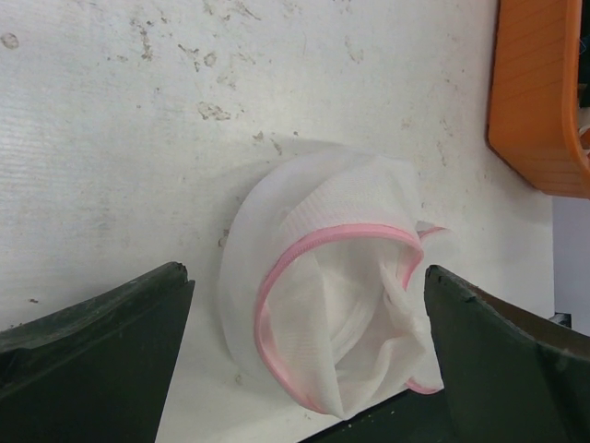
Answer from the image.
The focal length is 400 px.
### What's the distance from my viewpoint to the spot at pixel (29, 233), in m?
0.187 m

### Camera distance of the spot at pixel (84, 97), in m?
0.204 m

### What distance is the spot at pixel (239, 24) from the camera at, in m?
0.262 m

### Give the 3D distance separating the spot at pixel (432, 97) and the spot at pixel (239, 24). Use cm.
23.6 cm

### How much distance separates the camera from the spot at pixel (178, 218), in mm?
233 mm

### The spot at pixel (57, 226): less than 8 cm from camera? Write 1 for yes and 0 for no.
0

